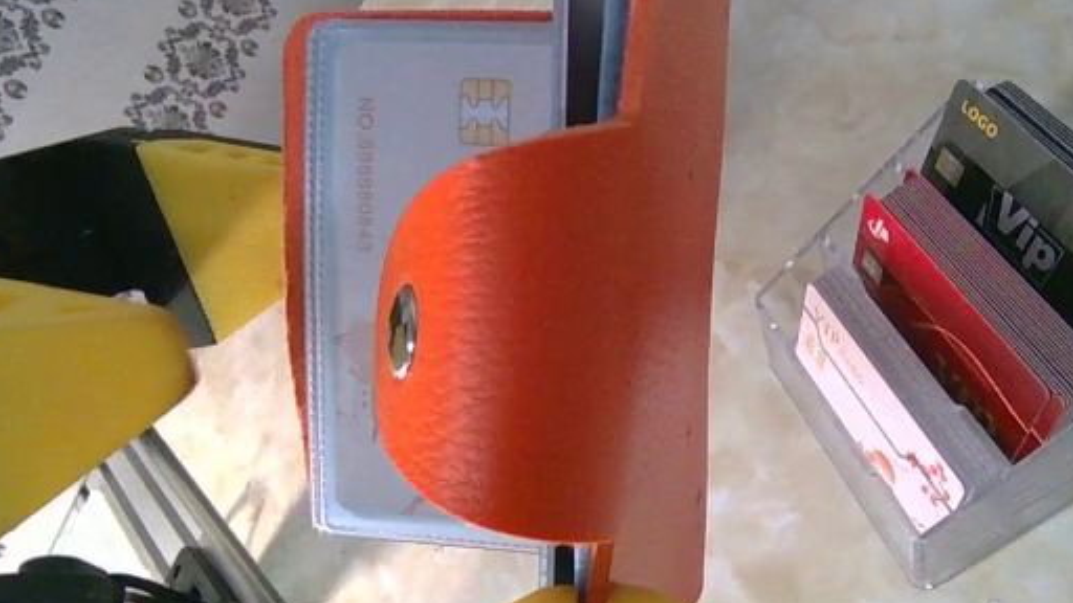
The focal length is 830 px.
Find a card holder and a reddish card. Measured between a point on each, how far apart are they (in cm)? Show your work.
Card holder: at (541, 413), depth ≈ 7.5 cm
Reddish card: at (950, 333), depth ≈ 24.3 cm
Gap across the image ≈ 11.3 cm
Depth gap = 24.3 - 7.5 = 16.8 cm
Total distance = √(gap across the image² + depth gap²) = √(11.3² + 16.8²) = 20.2 cm
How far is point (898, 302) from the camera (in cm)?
26.4
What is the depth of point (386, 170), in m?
0.143
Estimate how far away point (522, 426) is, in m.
0.075
